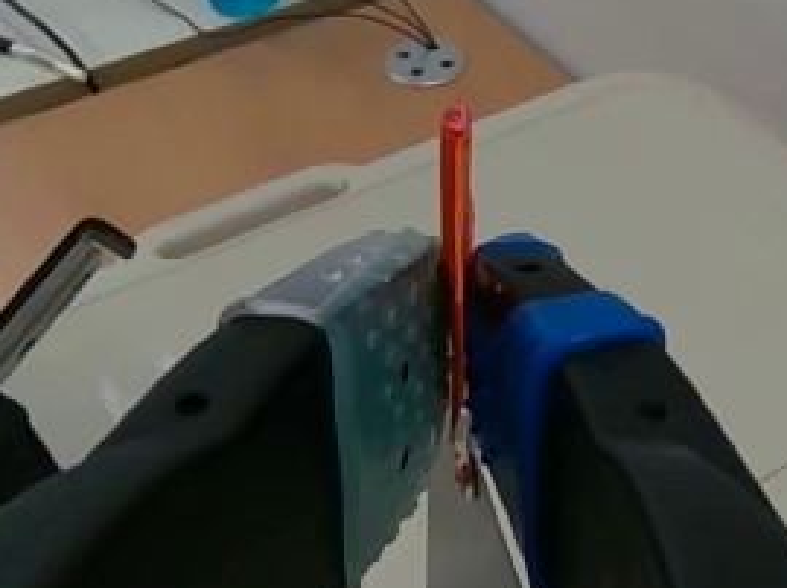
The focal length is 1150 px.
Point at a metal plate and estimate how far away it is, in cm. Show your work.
Pixel: (421, 68)
Endpoints: (386, 69), (464, 59)
Apparent size = √((464 - 386)² + (69 - 59)²) = 79 px
Actual size ≈ 7.3 cm
Depth = focal length × actual size / apparent size = 1150 × 7.3 / 79 = 106.3 cm
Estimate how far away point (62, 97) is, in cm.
101.2
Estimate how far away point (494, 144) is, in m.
0.633
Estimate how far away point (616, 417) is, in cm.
9.1
